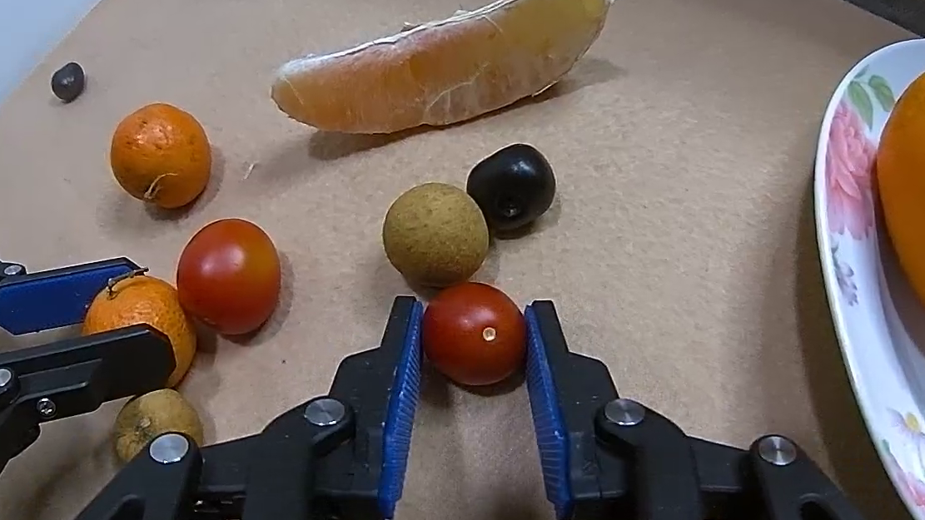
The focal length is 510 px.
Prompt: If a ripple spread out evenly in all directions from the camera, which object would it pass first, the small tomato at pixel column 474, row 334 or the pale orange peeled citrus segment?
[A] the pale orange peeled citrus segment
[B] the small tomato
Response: [B] the small tomato

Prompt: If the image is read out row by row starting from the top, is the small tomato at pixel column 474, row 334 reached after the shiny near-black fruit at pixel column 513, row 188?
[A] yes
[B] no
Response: [A] yes

